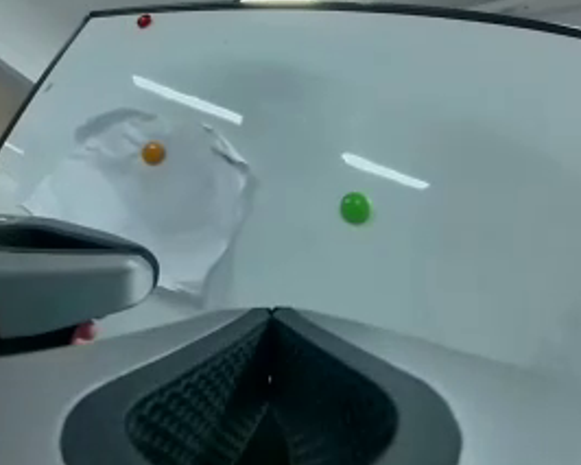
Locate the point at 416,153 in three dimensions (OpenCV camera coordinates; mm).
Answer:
(138, -81, 341)

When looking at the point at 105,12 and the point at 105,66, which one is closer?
the point at 105,66

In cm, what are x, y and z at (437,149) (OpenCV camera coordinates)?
(16.2, -8.5, 33.7)

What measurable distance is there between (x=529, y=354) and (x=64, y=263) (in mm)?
358

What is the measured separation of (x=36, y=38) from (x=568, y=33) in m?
3.394

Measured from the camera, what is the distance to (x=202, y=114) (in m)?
0.411

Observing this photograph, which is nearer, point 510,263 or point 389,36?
point 510,263

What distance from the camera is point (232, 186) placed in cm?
35.7

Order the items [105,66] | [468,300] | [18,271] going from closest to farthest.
[18,271] → [468,300] → [105,66]

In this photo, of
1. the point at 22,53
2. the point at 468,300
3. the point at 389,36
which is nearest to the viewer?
the point at 468,300

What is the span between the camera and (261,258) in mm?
341

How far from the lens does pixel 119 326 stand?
343 mm

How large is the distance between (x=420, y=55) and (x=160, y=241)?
399 millimetres

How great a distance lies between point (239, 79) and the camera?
41.7 centimetres

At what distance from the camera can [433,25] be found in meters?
0.385

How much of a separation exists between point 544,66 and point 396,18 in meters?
0.218

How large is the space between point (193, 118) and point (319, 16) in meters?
0.252

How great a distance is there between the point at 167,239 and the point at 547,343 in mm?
396

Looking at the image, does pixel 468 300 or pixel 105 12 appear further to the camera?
pixel 105 12

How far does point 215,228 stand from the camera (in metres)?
0.354

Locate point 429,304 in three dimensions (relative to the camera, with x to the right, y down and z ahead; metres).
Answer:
(0.126, 0.069, 0.300)

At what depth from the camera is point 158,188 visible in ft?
1.269

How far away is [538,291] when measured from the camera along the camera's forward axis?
282mm
